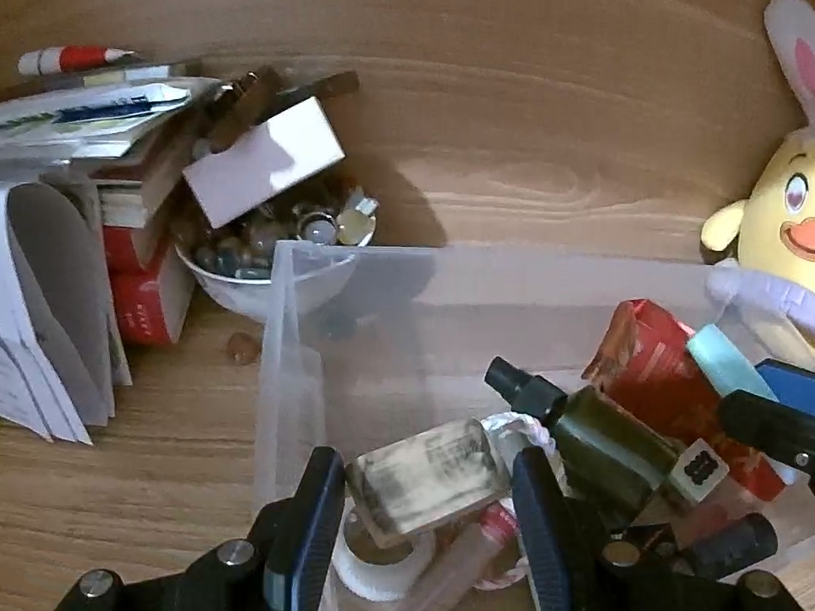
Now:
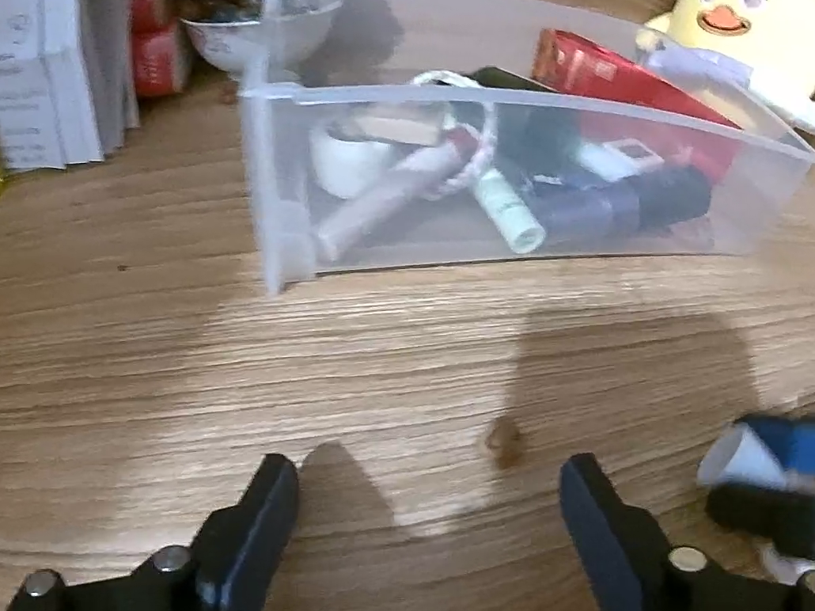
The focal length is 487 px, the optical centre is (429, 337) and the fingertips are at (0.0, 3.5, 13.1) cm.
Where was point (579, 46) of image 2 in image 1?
[661, 333]
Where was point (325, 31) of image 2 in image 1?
[348, 278]
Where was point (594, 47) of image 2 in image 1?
[675, 326]
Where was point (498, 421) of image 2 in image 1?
out of view
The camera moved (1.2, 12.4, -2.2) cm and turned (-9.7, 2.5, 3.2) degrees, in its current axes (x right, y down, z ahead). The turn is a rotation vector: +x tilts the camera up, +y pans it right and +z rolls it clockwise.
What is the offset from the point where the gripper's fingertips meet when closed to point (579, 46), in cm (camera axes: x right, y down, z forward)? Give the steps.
Match in image 1: (661, 333)
Lens distortion: too large to triangulate
Estimated depth ≈ 23.7 cm
Right of the camera ≈ 8.7 cm
Down from the camera ≈ -17.0 cm
From the fingertips = (right, down, depth) − fingertips = (8.7, -17.0, 23.7) − (0.0, 3.5, 13.1) = (8.7, -20.5, 10.6) cm
If I closed now, would that point be between the fingertips? no
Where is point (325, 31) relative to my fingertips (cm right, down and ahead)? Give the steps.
Match in image 1: (348, 278)
Lens distortion: too large to triangulate
Estimated depth ≈ 22.9 cm
Right of the camera ≈ -5.8 cm
Down from the camera ≈ -17.2 cm
From the fingertips = (right, down, depth) − fingertips = (-5.8, -17.2, 22.9) − (0.0, 3.5, 13.1) = (-5.8, -20.7, 9.8) cm
If I closed now, would that point be between the fingertips? no
